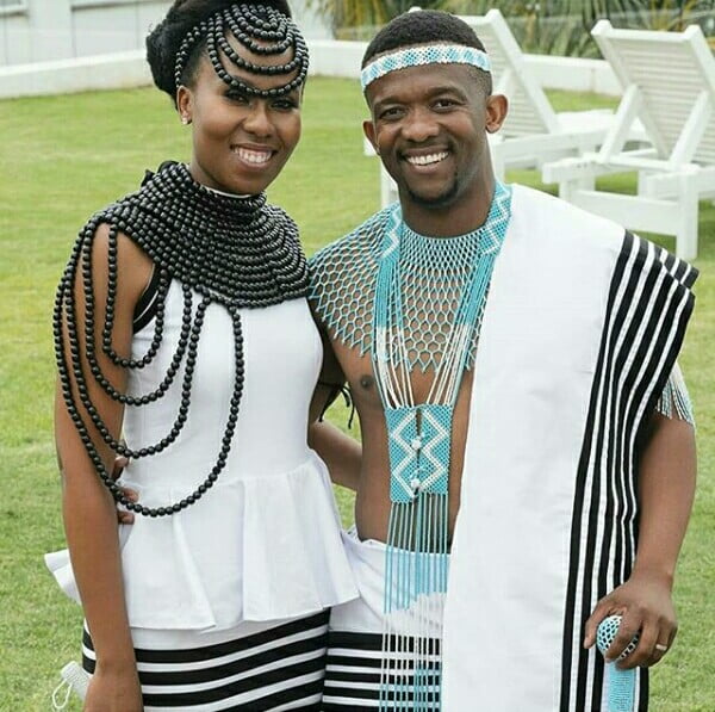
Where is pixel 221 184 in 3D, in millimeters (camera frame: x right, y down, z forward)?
(-261, -329, 3229)

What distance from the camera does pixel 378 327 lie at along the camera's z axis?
132 inches

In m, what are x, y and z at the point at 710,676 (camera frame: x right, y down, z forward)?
(1.06, 0.96, 5.04)

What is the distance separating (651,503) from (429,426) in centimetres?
44

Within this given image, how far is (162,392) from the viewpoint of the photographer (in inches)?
122

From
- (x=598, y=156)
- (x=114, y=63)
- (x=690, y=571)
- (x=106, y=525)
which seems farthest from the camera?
(x=114, y=63)

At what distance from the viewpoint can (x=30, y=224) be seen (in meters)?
11.3

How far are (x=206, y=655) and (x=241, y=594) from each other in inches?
5.1

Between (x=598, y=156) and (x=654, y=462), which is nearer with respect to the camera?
(x=654, y=462)

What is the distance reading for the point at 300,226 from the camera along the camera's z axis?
36.2 ft

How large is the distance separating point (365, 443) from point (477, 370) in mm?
346

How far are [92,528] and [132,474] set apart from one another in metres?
0.17

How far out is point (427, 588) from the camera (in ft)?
10.5

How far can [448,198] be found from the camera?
3248mm

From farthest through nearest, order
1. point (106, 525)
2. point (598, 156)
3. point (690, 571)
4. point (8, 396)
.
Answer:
point (598, 156), point (8, 396), point (690, 571), point (106, 525)

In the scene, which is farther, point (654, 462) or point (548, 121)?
point (548, 121)

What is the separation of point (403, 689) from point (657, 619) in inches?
20.6

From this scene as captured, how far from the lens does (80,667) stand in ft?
10.7

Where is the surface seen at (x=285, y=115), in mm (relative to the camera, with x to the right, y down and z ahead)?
(-139, -464, 3246)

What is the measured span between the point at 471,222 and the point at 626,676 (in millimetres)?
918

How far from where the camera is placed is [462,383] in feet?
10.6

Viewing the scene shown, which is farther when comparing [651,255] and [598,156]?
[598,156]

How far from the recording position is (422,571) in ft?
10.5
